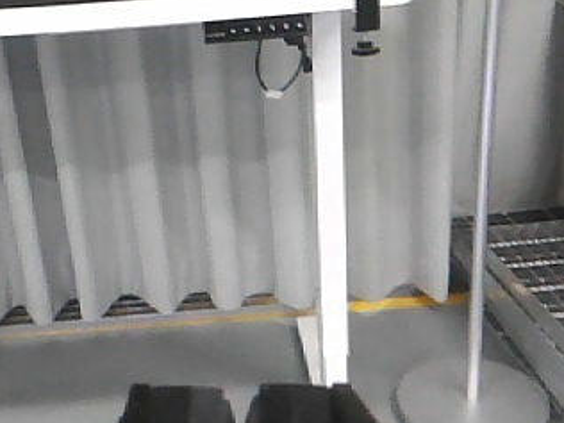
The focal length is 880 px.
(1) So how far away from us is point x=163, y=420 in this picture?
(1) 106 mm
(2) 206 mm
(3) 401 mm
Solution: 1
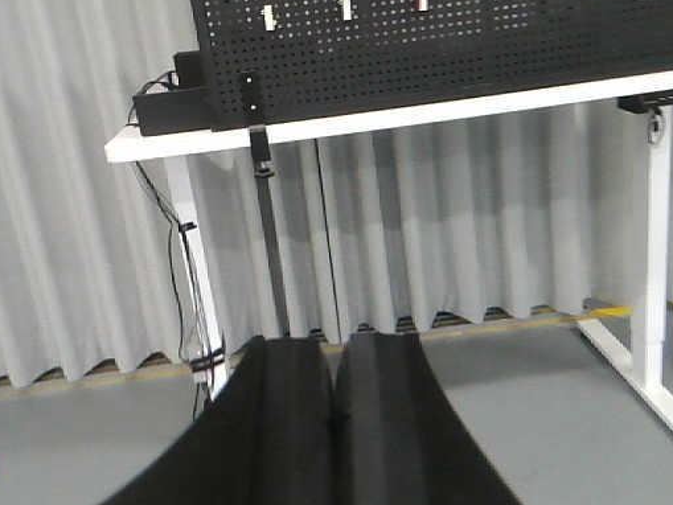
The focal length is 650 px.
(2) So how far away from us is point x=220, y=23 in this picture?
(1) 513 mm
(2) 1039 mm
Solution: 2
